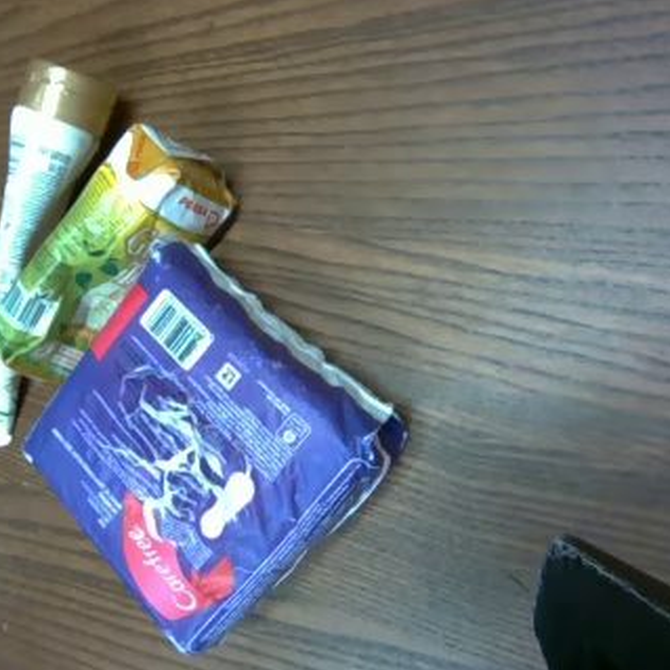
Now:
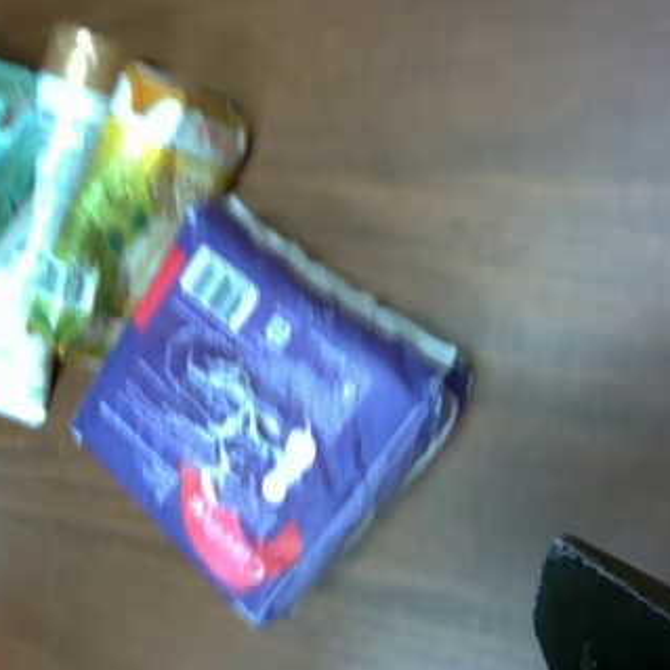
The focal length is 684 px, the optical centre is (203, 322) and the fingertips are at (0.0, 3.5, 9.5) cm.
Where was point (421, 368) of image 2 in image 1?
[358, 421]
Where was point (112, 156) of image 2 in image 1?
[94, 203]
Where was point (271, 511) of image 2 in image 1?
[208, 546]
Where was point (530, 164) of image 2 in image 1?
[489, 240]
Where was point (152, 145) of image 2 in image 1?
[138, 205]
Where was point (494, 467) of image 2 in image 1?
[423, 518]
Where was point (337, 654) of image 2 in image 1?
out of view
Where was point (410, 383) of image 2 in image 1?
[346, 435]
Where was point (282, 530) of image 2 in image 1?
[216, 565]
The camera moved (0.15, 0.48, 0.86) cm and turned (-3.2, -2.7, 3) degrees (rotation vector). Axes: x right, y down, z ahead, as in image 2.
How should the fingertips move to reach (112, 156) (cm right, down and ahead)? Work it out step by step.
In image 1: (94, 203)
Lens distortion: small, but the point shifts too little to triangulate reliably
Depth by eye ≈ 29.5 cm
Right of the camera = (x - centre x) × depth / focal length = (112 - 203) × 29.5 / 684 = -3.9 cm
Down from the camera = (y - centre y) × depth / focal length = (156 - 322) × 29.5 / 684 = -7.2 cm
Offset = (right, down, depth) - fingertips = (-3.9, -7.2, 29.5) - (0.0, 3.5, 9.5) = (-3.9, -10.7, 20.0) cm
Would closing now pinch that exact spot? no
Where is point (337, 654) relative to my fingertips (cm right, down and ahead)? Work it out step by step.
In image 1: out of view, so can't triangulate
Depth by eye ≈ 30.5 cm
Right of the camera ≈ 6.0 cm
Down from the camera ≈ 15.0 cm
Offset = (right, down, depth) - fingertips = (6.0, 15.0, 30.5) - (0.0, 3.5, 9.5) = (6.0, 11.5, 21.0) cm
Would closing now pinch that exact spot? no
